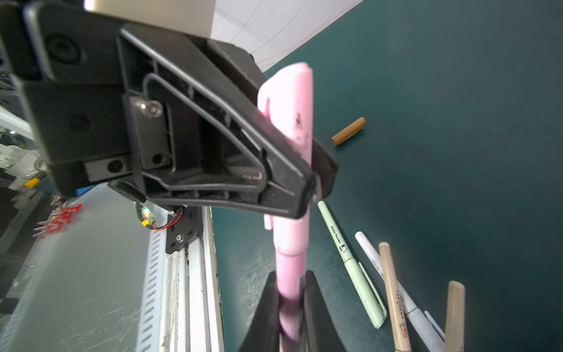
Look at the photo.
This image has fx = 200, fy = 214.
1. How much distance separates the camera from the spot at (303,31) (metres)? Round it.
0.60 m
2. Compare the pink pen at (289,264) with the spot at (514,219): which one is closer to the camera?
The pink pen at (289,264)
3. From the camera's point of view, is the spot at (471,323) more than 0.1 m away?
Yep
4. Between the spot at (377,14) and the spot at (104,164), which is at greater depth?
The spot at (377,14)
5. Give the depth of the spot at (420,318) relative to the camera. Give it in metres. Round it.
0.17 m
